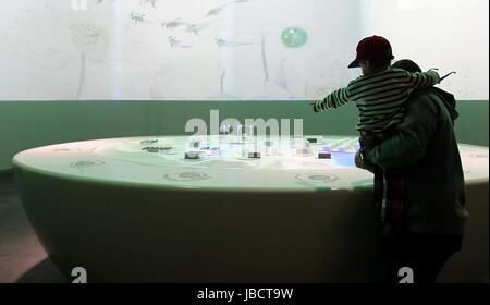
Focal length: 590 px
Input: Does the man in dark jacket surpass 1.2 m in width?
Output: No.
Input: In this image, is the striped shirt narrower than 0.6 m?
Output: Yes.
Input: What is the true length of the red baseball cap, not its size in pixels?
Output: 0.24 m.
